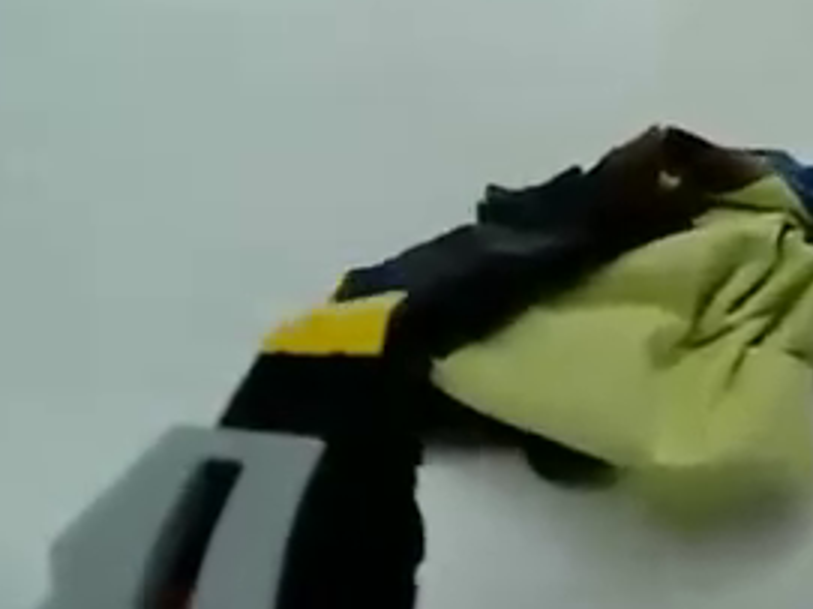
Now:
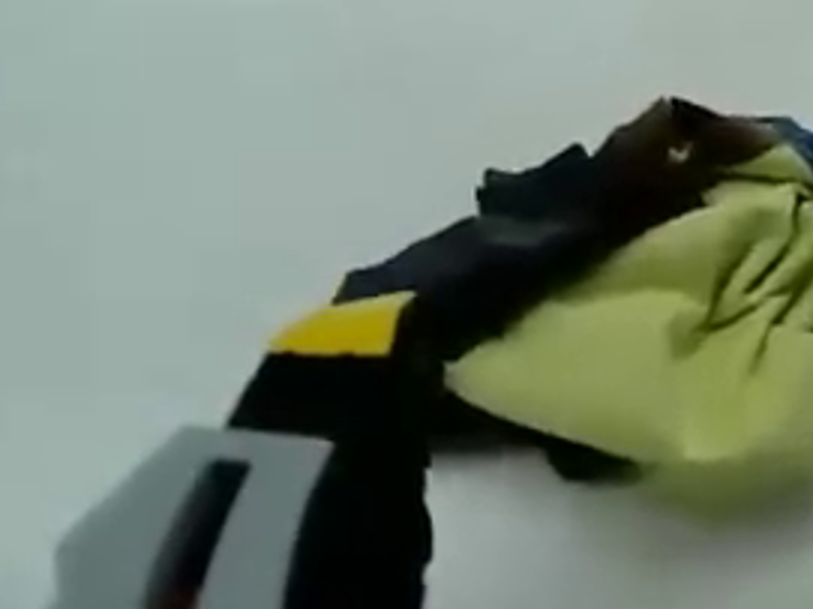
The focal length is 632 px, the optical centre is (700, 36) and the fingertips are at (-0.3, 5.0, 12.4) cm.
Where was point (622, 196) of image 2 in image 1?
[614, 215]
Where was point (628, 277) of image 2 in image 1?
[615, 290]
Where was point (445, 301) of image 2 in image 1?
[441, 301]
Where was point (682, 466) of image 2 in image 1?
[655, 470]
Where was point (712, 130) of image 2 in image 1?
[705, 159]
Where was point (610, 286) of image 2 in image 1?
[597, 297]
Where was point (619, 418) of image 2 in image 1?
[598, 422]
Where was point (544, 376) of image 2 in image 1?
[530, 380]
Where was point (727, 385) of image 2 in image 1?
[703, 398]
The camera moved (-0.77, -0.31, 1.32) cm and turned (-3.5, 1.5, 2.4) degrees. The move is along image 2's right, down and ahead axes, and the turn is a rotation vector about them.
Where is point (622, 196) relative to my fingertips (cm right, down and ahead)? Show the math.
In image 1: (614, 215)
Lens distortion: too large to triangulate
Depth by eye ≈ 21.3 cm
Right of the camera ≈ -2.7 cm
Down from the camera ≈ 5.6 cm
Offset = (right, down, depth) - fingertips = (-2.7, 5.6, 21.3) - (-0.3, 5.0, 12.4) = (-2.4, 0.6, 8.9) cm
Between the fingers? no
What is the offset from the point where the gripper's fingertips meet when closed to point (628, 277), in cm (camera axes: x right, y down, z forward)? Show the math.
In image 1: (615, 290)
Lens distortion: too large to triangulate
Depth by eye ≈ 20.6 cm
Right of the camera ≈ -2.5 cm
Down from the camera ≈ 8.3 cm
Offset = (right, down, depth) - fingertips = (-2.5, 8.3, 20.6) - (-0.3, 5.0, 12.4) = (-2.2, 3.3, 8.2) cm
Between the fingers? no
